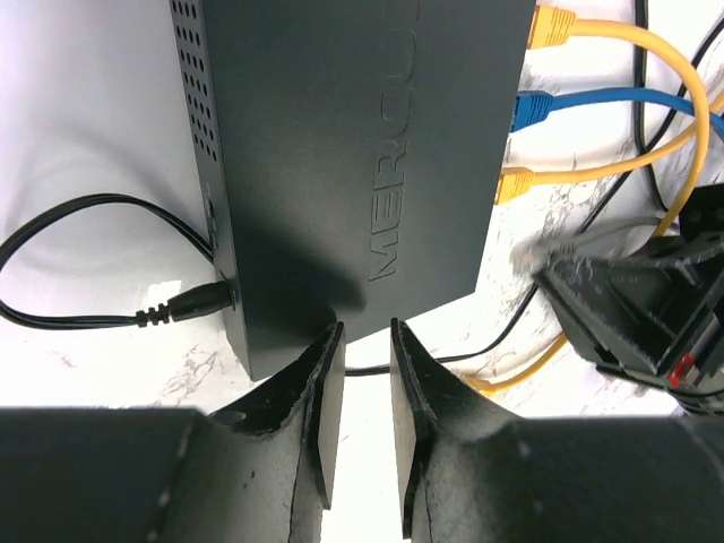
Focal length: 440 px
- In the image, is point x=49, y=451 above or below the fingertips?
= below
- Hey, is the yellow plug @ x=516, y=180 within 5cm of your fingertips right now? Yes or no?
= no
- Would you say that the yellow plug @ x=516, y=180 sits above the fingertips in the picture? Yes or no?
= yes
